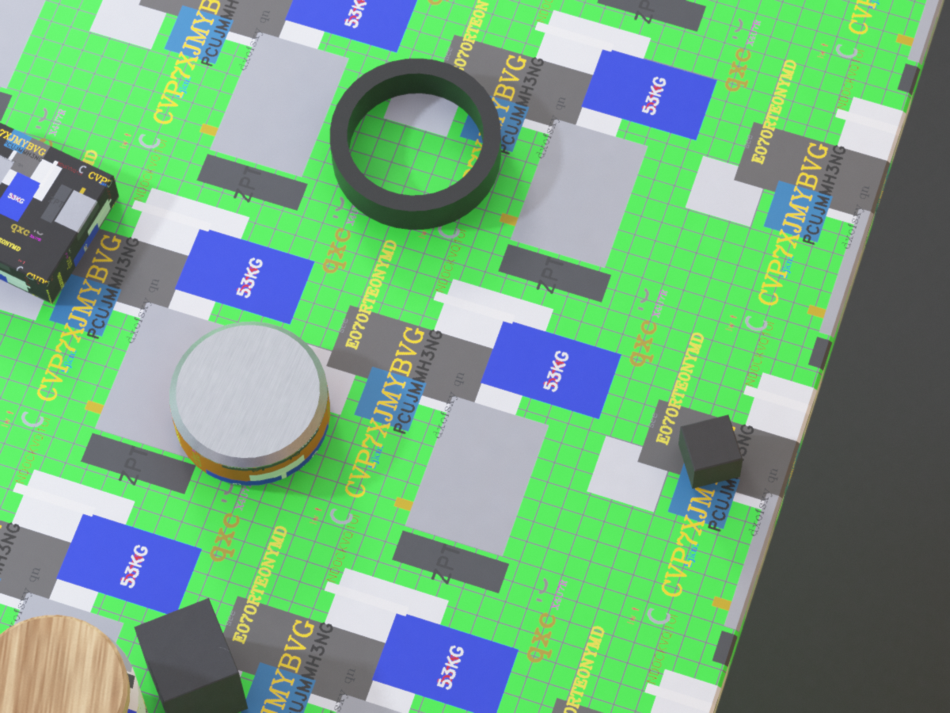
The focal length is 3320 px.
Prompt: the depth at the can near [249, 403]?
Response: 1.77 metres

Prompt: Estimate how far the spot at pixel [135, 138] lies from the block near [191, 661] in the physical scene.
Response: 0.34 metres

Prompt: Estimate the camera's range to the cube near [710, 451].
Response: 1.76 metres

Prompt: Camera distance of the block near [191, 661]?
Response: 1.68 metres

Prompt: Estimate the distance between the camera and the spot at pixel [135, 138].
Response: 1.87 metres

